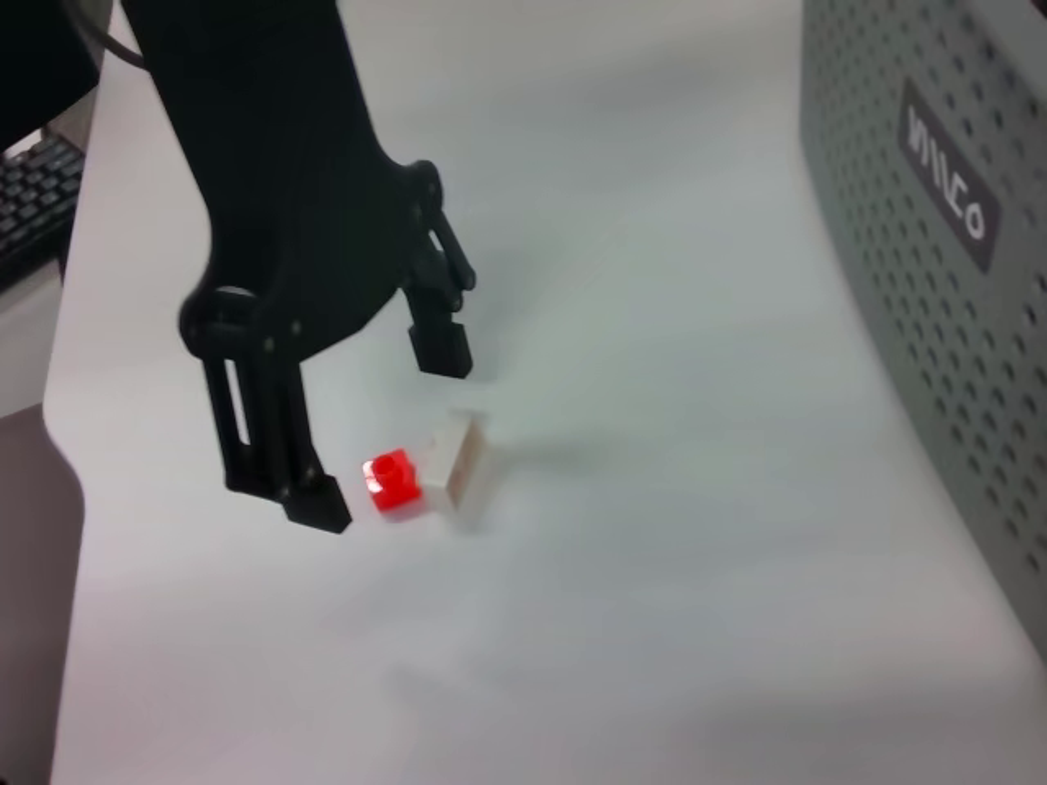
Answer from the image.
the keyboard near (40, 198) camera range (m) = 0.76
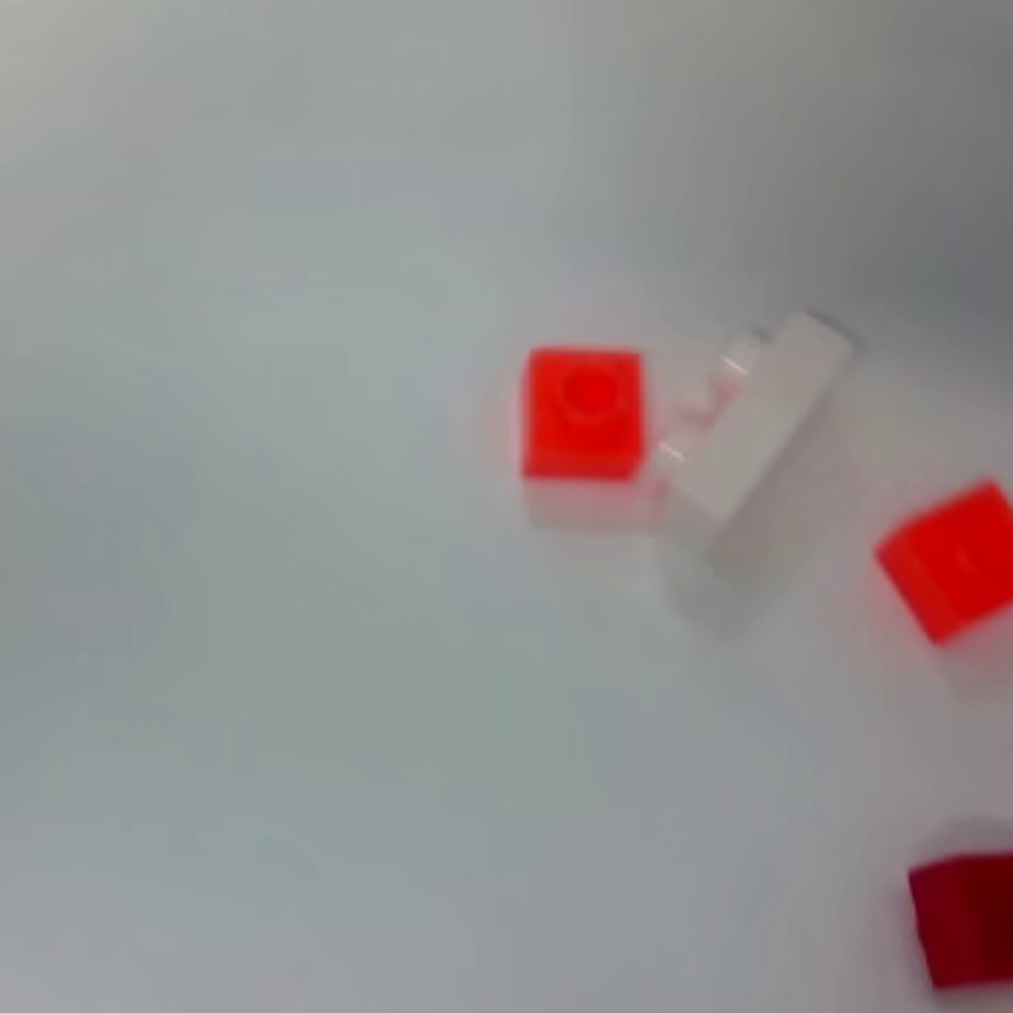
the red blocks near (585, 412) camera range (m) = 0.23
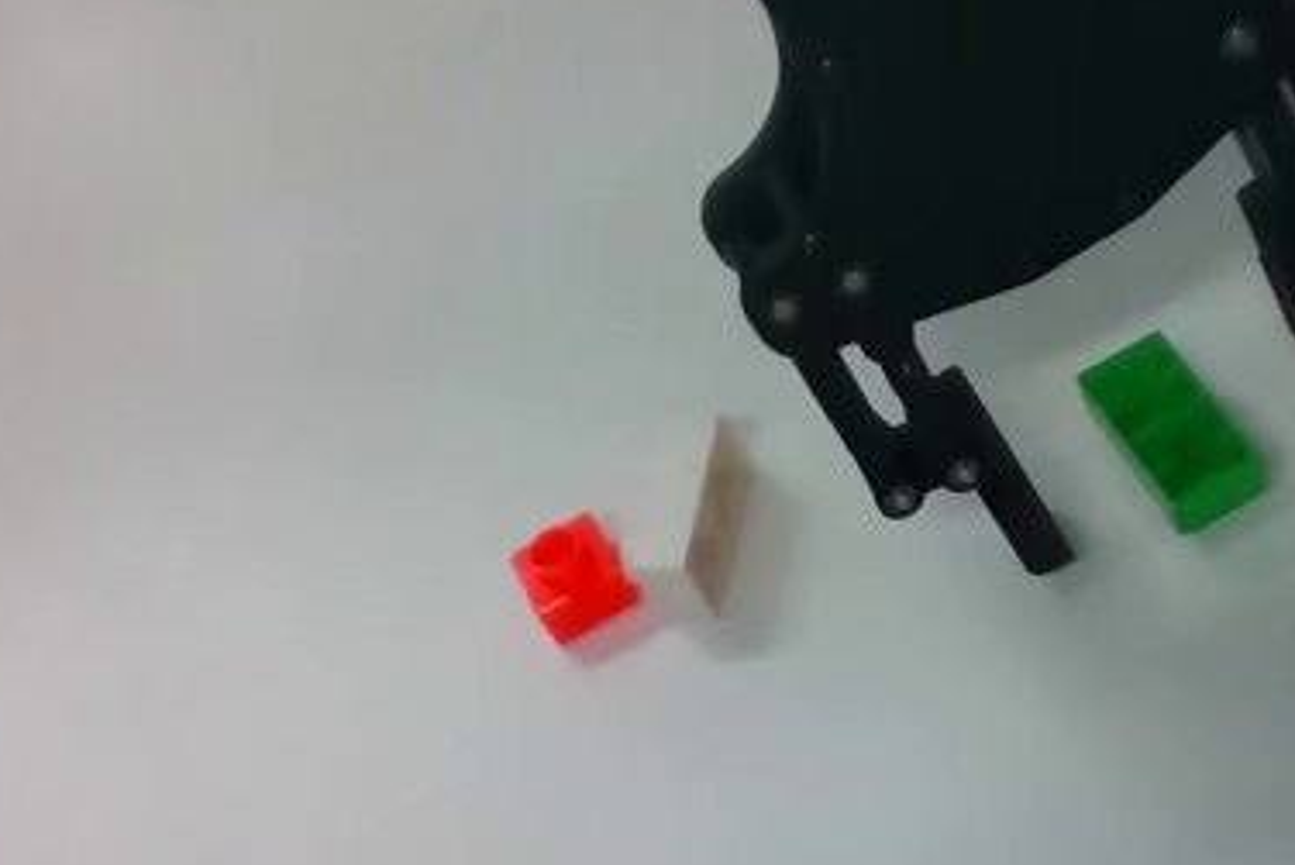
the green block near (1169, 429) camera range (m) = 0.32
